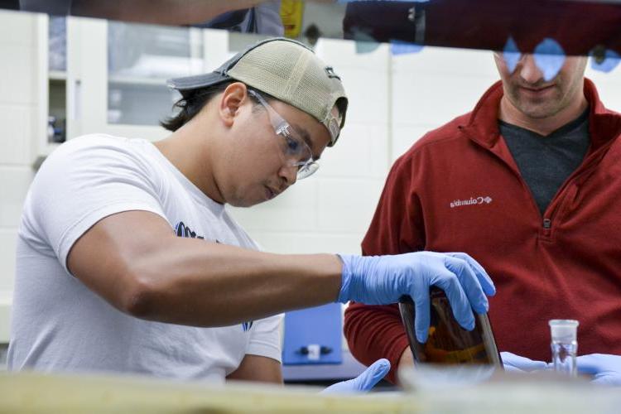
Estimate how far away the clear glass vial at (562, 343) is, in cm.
85.7
